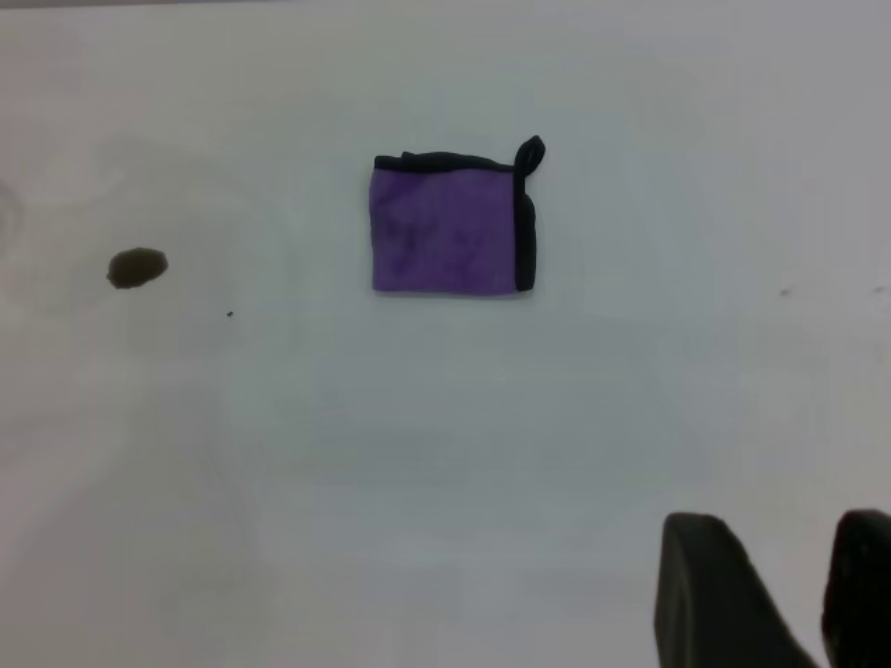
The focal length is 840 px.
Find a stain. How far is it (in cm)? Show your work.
Location: (134, 267)
Opposite edges: (107, 275), (166, 259)
Size in the image = sqrt((166 - 107)^2 + (275 - 259)^2) = 61 px
Physical size: about 4.2 cm
Distance = focal length * physical size / size in the image = 840 * 4.2 / 61 = 57.8 cm
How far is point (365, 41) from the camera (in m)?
0.708
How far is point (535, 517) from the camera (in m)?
0.494
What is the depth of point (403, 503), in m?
0.503
